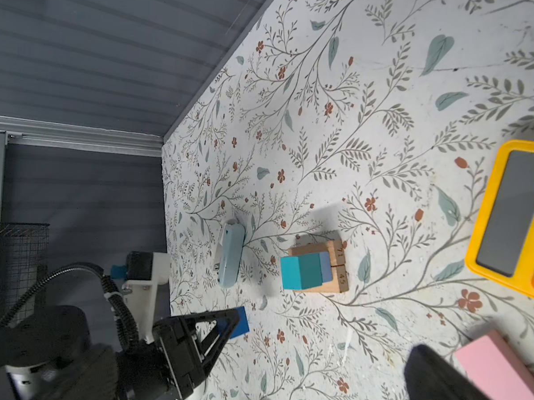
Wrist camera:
[request] Suppose the teal block seen at (301, 267) got nudged directly away from the pink block seen at (497, 371). Would it move to the left or right in the image?
[reply] left
[request] Moving rightward in the image from the teal block seen at (301, 267), is the gripper heading away from or toward the pink block seen at (497, 371)?
[reply] toward
[request] If a grayscale depth render shows close things white and distant things black, which would be blacker, the pink block seen at (497, 371) or the teal block seen at (301, 267)?
[reply] the teal block
